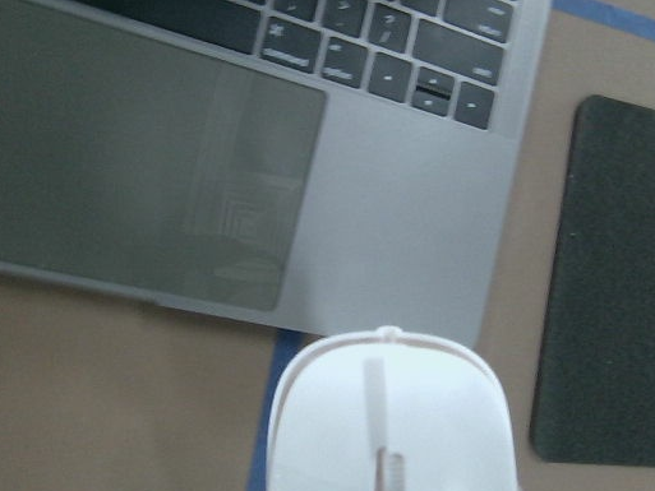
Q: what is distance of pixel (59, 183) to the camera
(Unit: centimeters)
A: 21.0
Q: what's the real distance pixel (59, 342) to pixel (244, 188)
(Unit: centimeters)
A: 8.6
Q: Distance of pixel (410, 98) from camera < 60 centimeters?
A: yes
